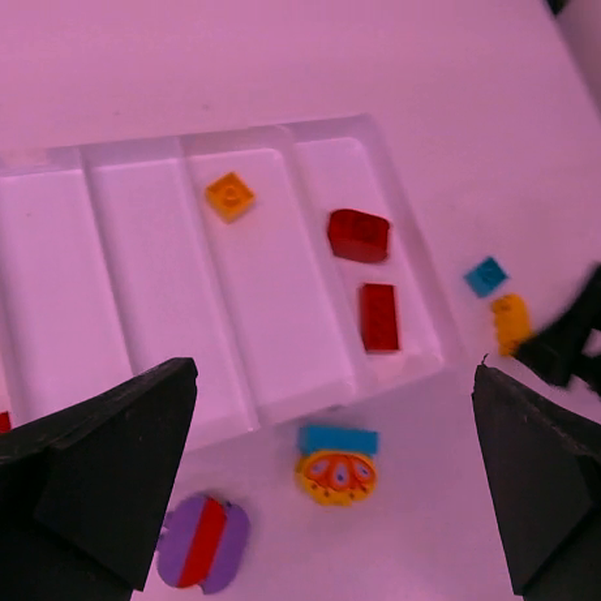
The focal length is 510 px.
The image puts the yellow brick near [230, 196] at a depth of 463 millimeters.
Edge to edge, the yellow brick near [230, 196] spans 37 millimeters.
